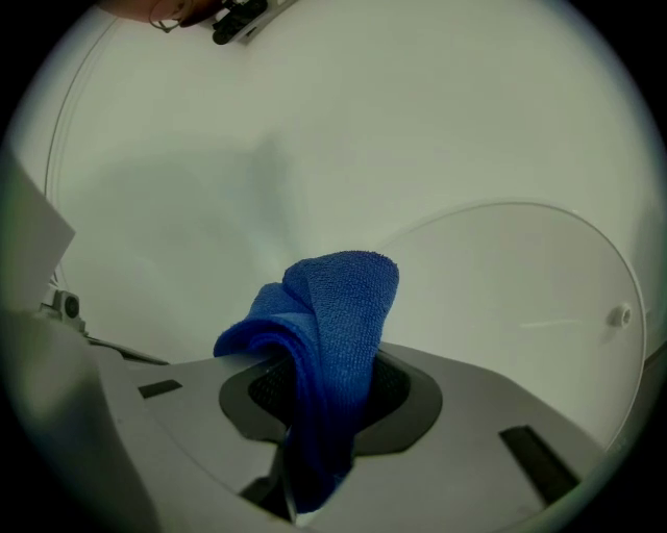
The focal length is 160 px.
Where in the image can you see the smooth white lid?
(500, 280)

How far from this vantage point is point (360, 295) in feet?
0.286

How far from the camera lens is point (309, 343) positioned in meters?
0.069

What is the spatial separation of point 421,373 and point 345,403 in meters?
0.044

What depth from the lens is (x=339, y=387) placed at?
67 mm

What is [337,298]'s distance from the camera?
0.088 metres

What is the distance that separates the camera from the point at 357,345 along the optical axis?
0.073m

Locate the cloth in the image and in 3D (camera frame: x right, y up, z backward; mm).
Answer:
(334,312), at (0, -27, -83)

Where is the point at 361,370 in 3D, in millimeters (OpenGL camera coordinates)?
(14, -55, -71)

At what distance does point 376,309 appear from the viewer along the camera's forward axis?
0.279 feet

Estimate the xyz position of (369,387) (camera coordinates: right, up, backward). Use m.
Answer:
(0.020, -0.071, -0.075)

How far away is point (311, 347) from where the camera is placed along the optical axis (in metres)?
0.068

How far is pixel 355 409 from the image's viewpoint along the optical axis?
69 millimetres

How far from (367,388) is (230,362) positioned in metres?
0.073

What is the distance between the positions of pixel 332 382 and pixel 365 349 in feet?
0.077
